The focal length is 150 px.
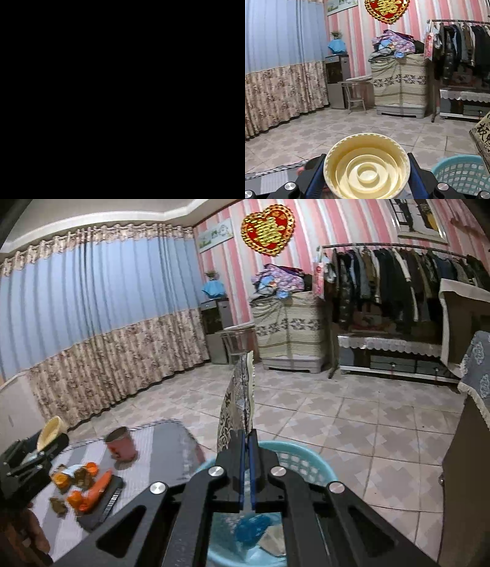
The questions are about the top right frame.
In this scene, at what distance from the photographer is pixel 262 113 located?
200.4 cm

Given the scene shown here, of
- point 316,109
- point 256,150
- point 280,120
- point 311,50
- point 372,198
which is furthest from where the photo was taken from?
point 316,109

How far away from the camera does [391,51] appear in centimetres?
201.2

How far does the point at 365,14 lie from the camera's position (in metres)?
2.559

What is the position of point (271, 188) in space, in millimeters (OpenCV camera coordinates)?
(-261, 230, 304)

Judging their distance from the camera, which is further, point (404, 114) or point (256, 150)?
point (404, 114)

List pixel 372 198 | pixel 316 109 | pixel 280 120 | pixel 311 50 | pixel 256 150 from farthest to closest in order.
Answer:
1. pixel 316 109
2. pixel 311 50
3. pixel 280 120
4. pixel 256 150
5. pixel 372 198

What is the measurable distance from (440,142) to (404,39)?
146.5cm

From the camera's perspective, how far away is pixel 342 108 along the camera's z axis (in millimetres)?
2905

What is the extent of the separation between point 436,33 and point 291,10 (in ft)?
8.113

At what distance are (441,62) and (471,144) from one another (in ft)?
3.536

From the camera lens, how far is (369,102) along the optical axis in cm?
274.4

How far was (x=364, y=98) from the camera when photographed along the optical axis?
2.760 m

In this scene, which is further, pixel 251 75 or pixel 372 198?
pixel 251 75

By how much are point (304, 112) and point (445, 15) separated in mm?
2941

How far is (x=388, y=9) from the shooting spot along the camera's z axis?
2.337m

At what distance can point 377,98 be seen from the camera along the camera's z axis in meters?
2.308

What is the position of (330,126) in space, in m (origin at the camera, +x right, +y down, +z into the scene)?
(-0.526, 0.365, 2.093)

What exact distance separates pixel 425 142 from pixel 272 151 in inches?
66.33

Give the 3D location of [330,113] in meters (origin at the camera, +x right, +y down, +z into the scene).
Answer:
(-0.660, 0.246, 2.671)

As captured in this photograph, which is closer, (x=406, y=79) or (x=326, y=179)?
(x=326, y=179)

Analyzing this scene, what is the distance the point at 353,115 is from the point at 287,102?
3.871 ft

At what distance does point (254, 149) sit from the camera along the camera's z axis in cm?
148.5
